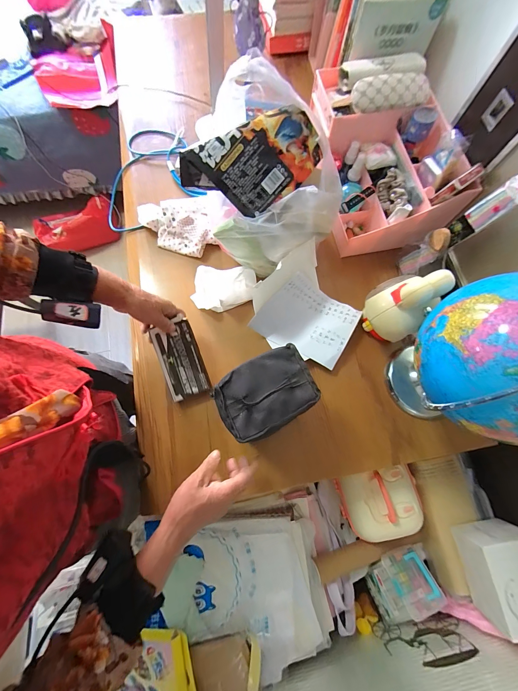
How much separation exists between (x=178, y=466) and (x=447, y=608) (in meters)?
0.68

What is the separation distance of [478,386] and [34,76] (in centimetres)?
170.1

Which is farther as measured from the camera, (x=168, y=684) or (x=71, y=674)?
(x=168, y=684)

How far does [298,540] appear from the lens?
59.0cm

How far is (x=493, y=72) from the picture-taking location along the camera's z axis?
45.8cm

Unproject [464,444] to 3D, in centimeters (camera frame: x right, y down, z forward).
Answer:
(39.4, 19.0, 52.5)

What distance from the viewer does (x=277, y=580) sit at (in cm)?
56.4

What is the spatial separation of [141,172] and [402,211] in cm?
64.6

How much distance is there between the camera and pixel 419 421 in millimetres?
555

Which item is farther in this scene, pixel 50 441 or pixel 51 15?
pixel 51 15

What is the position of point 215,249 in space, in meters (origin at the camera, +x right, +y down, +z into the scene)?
(-0.104, -0.227, 0.650)

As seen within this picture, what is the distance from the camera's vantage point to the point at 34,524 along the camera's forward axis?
20.6 cm

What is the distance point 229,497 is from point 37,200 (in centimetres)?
170.4

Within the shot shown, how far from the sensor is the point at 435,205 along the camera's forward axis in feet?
1.74

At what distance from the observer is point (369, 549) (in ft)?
2.02

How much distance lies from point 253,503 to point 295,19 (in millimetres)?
1299

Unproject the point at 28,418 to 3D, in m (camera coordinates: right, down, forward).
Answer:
(-0.182, 0.058, 0.217)

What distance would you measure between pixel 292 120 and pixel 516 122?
362 mm

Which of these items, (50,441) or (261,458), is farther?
(261,458)

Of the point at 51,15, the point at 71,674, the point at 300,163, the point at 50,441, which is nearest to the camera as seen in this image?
the point at 50,441

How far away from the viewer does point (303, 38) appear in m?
0.82

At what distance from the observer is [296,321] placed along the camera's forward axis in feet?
1.91

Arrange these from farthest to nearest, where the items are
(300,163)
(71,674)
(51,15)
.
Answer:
1. (51,15)
2. (300,163)
3. (71,674)
